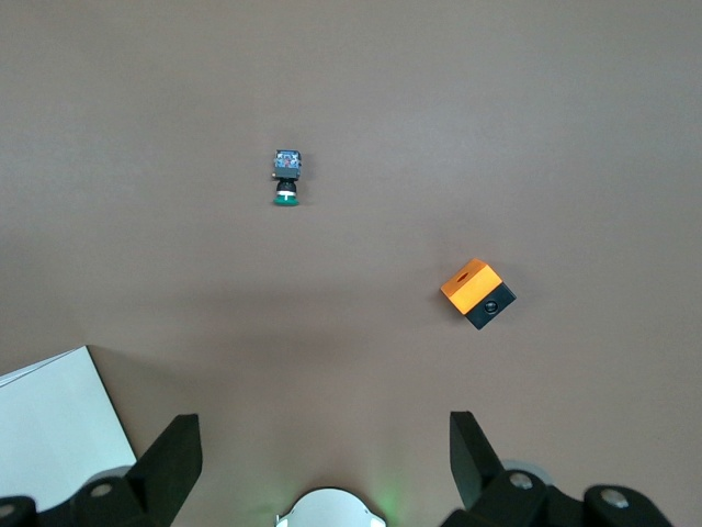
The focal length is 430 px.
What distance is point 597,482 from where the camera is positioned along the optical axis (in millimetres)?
710

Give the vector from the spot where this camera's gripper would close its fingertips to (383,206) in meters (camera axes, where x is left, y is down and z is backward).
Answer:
(-0.056, -0.149, -0.488)

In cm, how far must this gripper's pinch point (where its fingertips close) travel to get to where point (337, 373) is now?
54.5

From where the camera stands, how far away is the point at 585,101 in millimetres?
619

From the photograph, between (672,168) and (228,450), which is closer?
(672,168)

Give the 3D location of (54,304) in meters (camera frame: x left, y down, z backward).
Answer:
(0.493, 0.065, -0.692)

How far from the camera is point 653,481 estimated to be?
706mm

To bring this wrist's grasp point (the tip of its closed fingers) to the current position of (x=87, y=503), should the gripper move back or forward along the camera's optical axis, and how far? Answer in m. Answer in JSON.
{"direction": "back", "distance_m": 0.064}

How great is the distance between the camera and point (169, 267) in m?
0.68

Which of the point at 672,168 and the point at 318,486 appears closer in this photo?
the point at 672,168

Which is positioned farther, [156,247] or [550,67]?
[156,247]

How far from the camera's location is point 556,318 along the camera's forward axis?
0.67m

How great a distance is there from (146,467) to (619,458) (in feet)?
2.67

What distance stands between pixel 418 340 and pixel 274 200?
0.32 m

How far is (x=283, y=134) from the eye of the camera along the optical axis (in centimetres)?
64.1

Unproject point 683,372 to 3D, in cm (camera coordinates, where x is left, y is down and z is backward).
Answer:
(-53.1, 17.3, -67.6)

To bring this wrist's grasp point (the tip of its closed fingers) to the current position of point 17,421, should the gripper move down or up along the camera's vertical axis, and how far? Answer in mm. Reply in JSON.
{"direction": "down", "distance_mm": 134}

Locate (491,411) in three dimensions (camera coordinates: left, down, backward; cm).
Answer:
(-22.8, 24.0, -69.6)

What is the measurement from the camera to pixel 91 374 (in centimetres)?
68.5

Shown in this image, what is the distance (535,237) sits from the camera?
0.65 metres

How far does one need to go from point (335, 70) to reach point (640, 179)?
48.5 cm

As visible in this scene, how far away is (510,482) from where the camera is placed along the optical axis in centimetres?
10.4

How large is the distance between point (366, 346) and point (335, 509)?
0.896 ft

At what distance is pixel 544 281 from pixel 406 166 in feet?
0.92

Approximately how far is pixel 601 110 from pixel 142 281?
75.4cm
